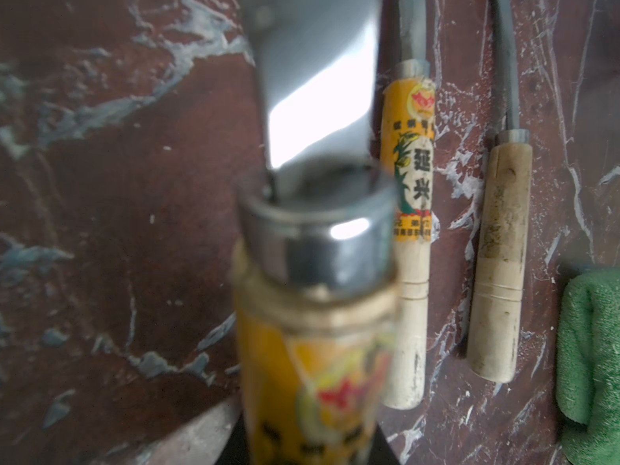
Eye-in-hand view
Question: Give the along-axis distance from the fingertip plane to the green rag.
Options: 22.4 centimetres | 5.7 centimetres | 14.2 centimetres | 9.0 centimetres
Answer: 9.0 centimetres

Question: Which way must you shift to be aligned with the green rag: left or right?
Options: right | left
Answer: right

